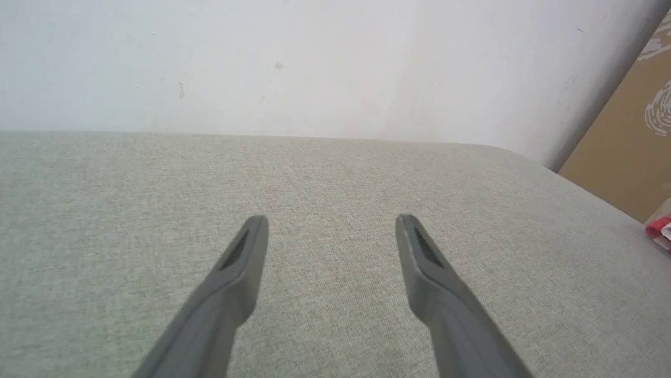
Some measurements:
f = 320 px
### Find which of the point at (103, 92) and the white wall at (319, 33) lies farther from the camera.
white wall at (319, 33)

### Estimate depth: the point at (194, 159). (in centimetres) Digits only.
26

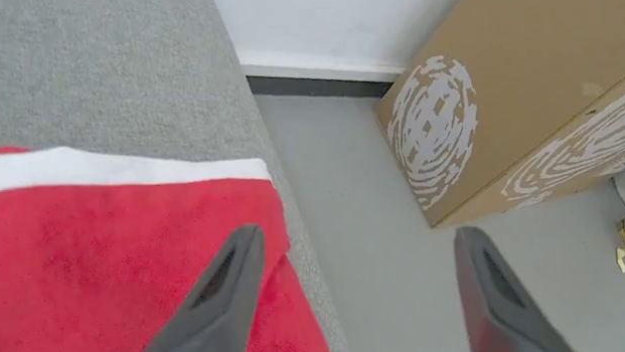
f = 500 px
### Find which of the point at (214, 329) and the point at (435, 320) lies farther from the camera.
point at (435, 320)

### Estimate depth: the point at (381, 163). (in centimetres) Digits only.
82

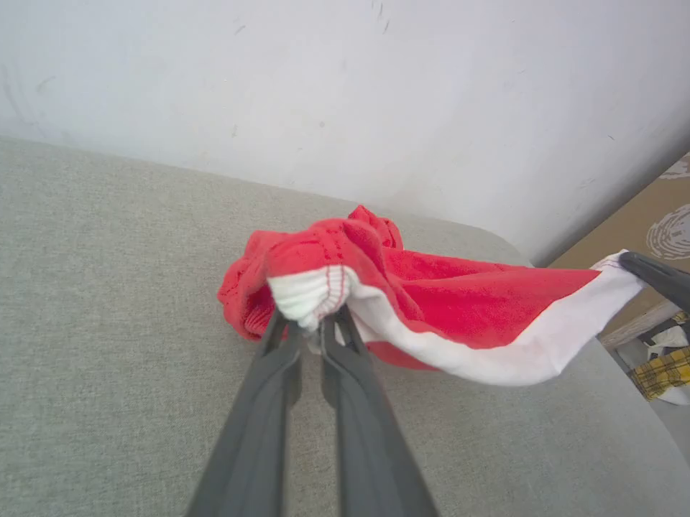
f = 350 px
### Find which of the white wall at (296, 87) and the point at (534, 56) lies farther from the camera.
point at (534, 56)

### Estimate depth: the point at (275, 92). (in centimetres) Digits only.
48

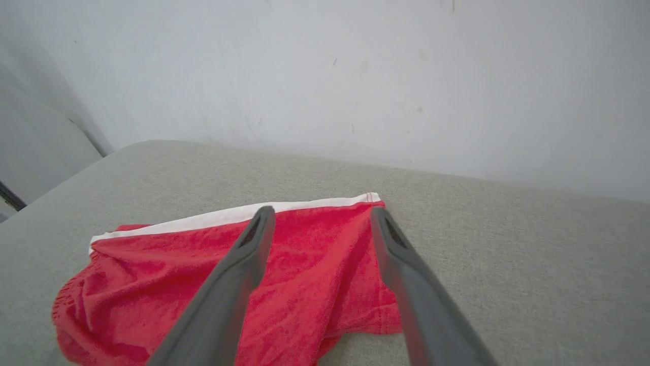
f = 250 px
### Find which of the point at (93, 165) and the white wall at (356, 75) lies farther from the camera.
point at (93, 165)

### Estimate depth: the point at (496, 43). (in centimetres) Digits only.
34

